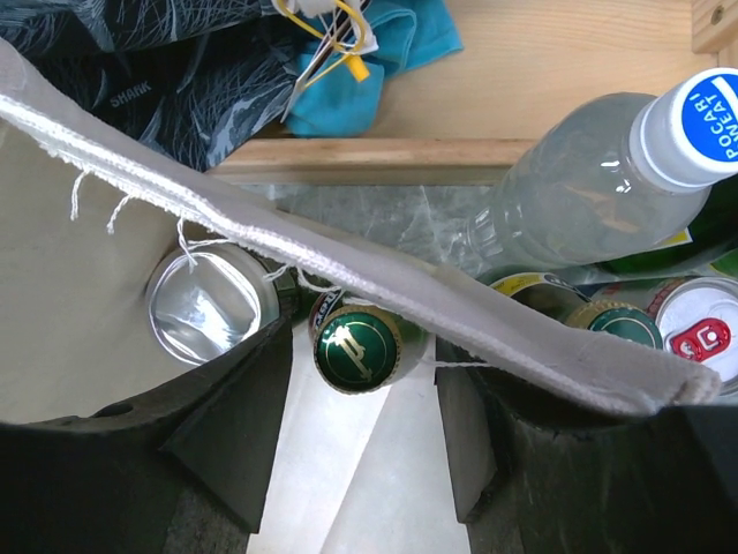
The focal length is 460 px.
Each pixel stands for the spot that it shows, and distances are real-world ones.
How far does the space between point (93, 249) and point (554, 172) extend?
0.166 metres

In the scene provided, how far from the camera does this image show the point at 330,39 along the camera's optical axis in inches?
8.46

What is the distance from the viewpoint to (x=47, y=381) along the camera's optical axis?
158 millimetres

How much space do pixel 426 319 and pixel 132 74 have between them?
11.18 inches

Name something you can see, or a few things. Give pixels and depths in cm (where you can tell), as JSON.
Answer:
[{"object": "clear water bottle", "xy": [600, 172]}, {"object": "green-capped glass bottle", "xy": [358, 344]}, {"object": "silver-topped can", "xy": [213, 307], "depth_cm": 17.8}, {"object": "red-tabbed can", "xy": [698, 330], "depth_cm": 19.1}]

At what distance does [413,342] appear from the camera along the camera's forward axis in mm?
156

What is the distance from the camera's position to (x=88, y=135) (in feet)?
0.223

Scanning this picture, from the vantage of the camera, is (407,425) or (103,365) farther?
(407,425)

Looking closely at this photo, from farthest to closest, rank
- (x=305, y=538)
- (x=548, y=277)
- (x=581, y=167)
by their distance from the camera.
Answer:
(x=305, y=538) > (x=548, y=277) > (x=581, y=167)

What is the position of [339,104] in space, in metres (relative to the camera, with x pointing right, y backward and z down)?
(-0.026, -0.303, -0.114)

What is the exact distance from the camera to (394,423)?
11.59 inches

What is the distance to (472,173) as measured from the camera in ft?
0.988

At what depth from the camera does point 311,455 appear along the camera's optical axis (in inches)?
12.59

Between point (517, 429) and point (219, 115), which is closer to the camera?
point (517, 429)

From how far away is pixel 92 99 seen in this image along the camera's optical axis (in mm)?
251

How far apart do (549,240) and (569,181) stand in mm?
37

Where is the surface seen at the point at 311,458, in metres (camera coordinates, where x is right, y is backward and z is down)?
(-0.047, -0.319, 0.130)

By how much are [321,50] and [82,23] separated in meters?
0.098
